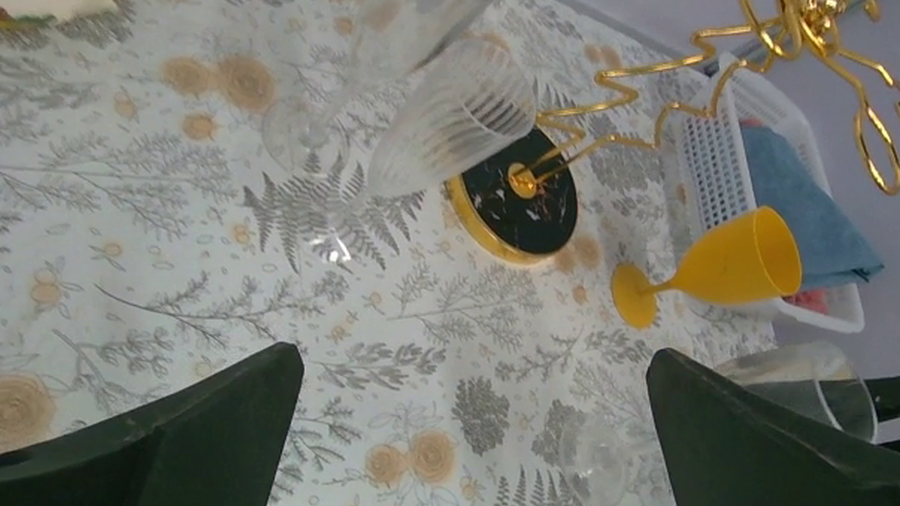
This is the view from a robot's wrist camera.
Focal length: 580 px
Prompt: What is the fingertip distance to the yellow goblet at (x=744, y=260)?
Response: 434 millimeters.

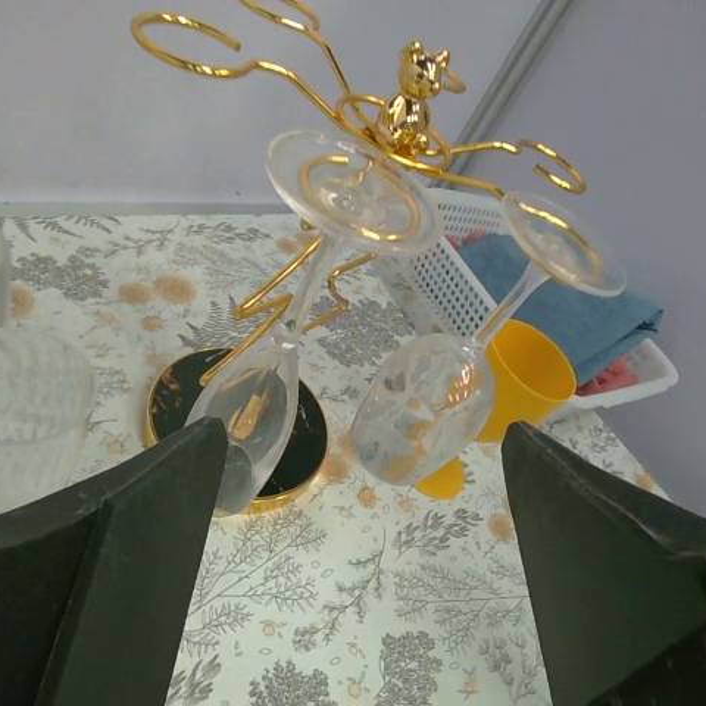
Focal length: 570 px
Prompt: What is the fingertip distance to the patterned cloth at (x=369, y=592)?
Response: 339 millimeters.

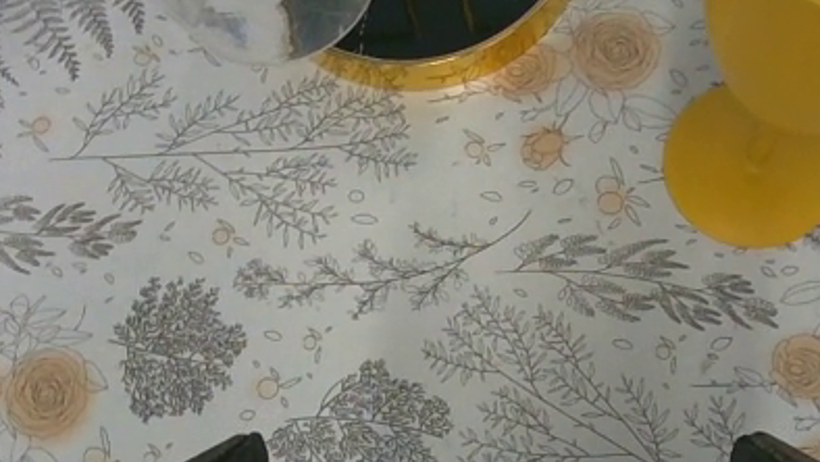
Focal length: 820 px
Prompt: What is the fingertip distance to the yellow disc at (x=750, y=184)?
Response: 235 millimeters.

